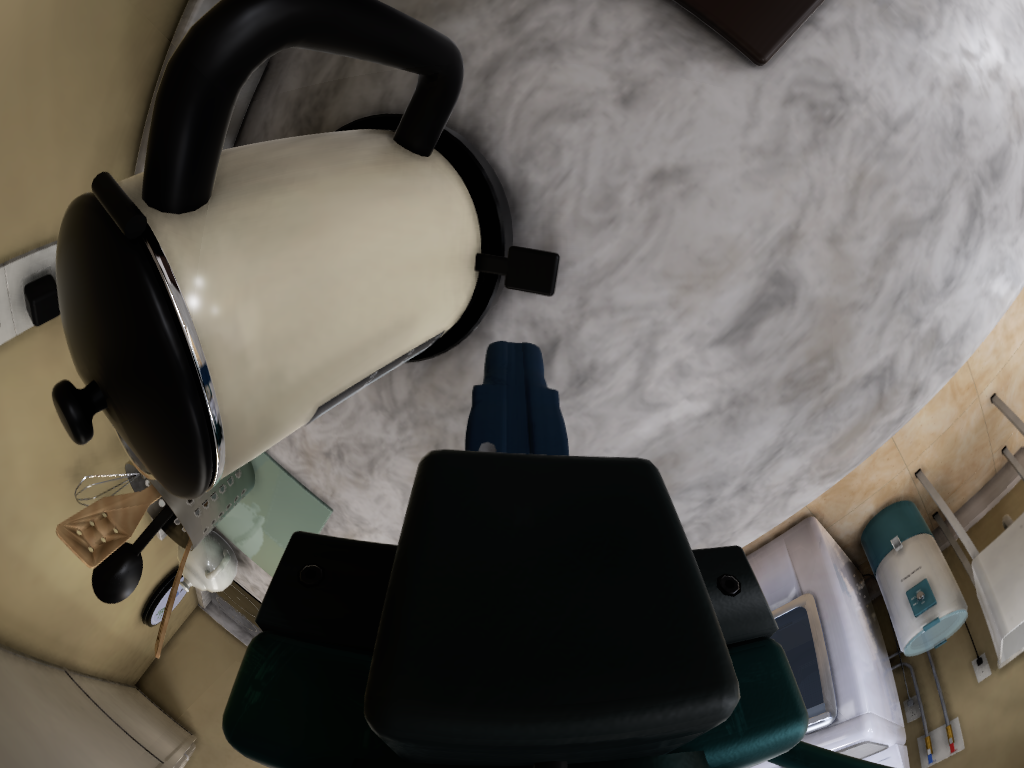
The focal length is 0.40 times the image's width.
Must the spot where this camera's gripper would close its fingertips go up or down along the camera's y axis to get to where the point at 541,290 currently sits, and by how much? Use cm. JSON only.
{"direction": "up", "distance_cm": 4.4}

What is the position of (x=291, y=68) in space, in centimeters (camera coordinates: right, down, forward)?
(-17.8, -25.5, 22.7)

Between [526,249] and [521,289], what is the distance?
2.4 cm

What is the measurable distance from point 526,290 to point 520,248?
25 millimetres

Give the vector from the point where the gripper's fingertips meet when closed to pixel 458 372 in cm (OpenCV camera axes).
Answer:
(-4.2, 0.1, 15.0)

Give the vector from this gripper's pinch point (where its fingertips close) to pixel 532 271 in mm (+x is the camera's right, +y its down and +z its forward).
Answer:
(11, -54, 57)

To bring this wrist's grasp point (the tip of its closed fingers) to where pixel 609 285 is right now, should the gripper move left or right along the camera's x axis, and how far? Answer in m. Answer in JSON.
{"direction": "right", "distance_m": 0.063}

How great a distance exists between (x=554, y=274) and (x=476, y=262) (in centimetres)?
4.6

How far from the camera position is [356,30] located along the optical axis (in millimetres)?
83

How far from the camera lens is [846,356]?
0.750 feet

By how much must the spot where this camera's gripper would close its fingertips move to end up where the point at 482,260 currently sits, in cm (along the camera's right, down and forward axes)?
(-1.8, -6.2, 6.2)

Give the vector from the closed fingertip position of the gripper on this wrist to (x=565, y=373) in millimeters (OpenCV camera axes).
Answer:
(38, 2, 127)

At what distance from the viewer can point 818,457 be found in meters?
0.269

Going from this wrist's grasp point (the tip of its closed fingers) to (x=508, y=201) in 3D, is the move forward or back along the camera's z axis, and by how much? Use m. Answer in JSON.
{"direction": "forward", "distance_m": 0.080}

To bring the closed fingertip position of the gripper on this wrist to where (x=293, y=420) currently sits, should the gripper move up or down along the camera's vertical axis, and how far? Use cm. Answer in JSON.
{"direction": "down", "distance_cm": 2.3}

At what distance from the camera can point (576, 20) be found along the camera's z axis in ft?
0.590

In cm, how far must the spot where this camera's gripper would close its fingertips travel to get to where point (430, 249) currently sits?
6.8

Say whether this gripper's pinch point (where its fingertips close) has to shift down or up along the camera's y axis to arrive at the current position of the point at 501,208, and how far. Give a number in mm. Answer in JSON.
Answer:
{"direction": "up", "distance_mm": 97}

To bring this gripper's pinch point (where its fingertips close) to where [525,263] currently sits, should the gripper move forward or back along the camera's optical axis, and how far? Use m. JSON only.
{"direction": "forward", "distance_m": 0.056}

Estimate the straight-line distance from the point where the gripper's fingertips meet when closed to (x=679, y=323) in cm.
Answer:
14.5
